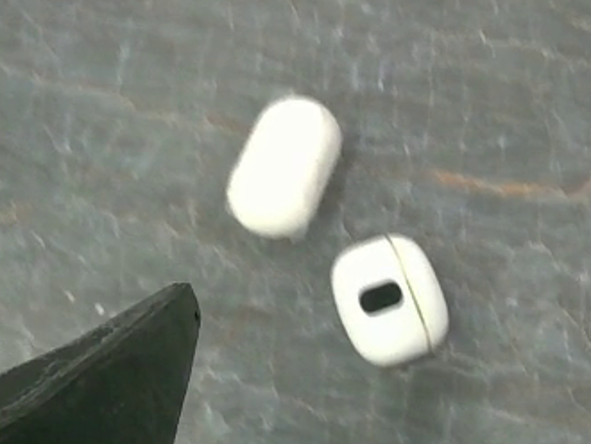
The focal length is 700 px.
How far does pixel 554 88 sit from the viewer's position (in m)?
0.357

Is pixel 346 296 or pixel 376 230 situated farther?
pixel 376 230

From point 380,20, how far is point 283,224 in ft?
0.424

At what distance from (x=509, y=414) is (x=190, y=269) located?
0.513 feet

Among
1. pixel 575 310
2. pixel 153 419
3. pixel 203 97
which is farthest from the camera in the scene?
pixel 203 97

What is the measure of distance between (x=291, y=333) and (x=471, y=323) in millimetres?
83

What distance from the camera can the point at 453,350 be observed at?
31.4 centimetres

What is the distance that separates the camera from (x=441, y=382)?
309 millimetres

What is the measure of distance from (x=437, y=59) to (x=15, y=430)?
1.020 feet

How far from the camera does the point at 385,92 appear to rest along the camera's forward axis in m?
0.351

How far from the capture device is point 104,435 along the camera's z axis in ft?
0.362

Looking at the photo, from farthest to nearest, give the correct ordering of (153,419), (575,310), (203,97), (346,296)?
(203,97) → (575,310) → (346,296) → (153,419)

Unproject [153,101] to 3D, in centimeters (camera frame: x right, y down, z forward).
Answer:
(-6.6, -5.7, 34.3)

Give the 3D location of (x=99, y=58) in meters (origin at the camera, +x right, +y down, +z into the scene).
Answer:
(-0.092, -0.078, 0.348)

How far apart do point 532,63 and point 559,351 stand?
0.153m

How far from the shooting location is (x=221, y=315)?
31.4 centimetres

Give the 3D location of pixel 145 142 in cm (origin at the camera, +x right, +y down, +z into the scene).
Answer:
(-6.8, -3.7, 33.7)

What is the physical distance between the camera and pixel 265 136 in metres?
0.318

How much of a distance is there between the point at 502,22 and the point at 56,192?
240 mm

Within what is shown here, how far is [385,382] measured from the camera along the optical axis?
1.011ft

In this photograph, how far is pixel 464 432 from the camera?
0.993ft

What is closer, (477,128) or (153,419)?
(153,419)

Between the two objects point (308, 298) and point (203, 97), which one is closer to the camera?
point (308, 298)
